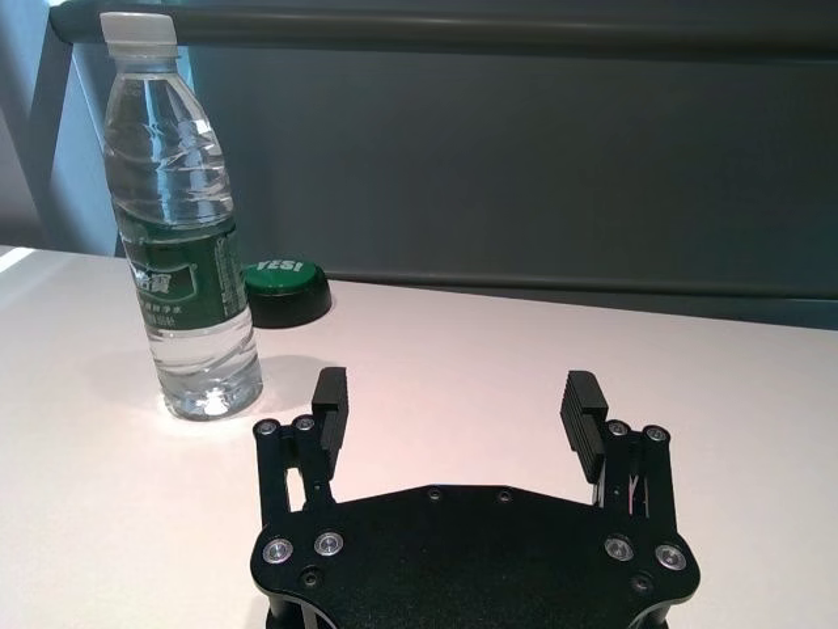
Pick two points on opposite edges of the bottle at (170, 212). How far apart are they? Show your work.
True size ≈ 5.6 cm
Edges: (118, 224), (230, 199)
Size in pixels = √((230 − 118)² + (224 − 199)²) = 115 px
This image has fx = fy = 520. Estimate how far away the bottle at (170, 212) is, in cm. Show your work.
Depth = focal length × true size ÷ size in pixels = 520 × 5.6 ÷ 115 = 25.3 cm
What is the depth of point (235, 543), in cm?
24.8
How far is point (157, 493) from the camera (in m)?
0.274
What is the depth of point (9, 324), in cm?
42.7
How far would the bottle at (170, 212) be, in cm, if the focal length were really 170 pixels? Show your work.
Depth = focal length × true size ÷ size in pixels = 170 × 5.6 ÷ 115 = 8.3 cm
